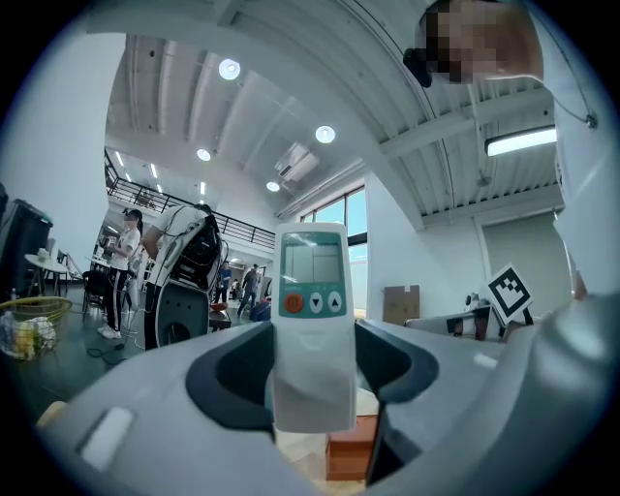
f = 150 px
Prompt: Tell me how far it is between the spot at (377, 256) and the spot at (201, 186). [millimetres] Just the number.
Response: 6872

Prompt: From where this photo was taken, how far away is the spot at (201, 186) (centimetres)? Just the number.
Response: 495.2

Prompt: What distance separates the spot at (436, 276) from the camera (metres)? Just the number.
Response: 2.158

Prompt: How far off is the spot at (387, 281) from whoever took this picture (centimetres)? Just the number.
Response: 285.0

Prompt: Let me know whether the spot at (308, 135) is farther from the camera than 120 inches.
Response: Yes

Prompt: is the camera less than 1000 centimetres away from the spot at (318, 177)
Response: Yes

